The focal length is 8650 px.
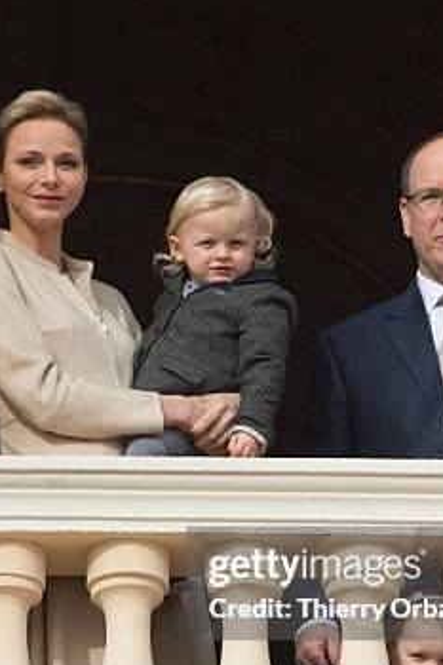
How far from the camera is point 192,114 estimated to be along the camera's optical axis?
25581 mm

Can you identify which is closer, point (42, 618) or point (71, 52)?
point (42, 618)

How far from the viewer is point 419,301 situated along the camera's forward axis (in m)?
16.0

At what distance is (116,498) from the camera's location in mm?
14326

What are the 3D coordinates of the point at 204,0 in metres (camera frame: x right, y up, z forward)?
(-0.05, 0.98, 25.69)

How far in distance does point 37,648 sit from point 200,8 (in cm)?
1125

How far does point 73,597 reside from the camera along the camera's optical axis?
14614 mm

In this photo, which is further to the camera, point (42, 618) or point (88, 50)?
point (88, 50)

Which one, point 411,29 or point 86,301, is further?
point 411,29

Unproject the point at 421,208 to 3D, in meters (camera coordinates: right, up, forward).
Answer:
(0.37, 0.23, 15.98)

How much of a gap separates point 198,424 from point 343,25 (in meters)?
10.7

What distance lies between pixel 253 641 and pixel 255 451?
0.91m

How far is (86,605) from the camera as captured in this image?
47.9 feet

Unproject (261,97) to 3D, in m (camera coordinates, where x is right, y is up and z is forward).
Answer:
(0.12, 0.70, 25.72)

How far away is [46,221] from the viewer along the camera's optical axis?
1569 centimetres

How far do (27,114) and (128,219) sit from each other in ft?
32.0

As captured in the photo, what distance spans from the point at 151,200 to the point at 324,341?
9.57 m

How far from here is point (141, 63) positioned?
2564 cm

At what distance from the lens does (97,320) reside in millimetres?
15526

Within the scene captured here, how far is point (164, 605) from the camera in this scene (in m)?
14.6

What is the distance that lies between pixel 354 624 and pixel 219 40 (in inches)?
452
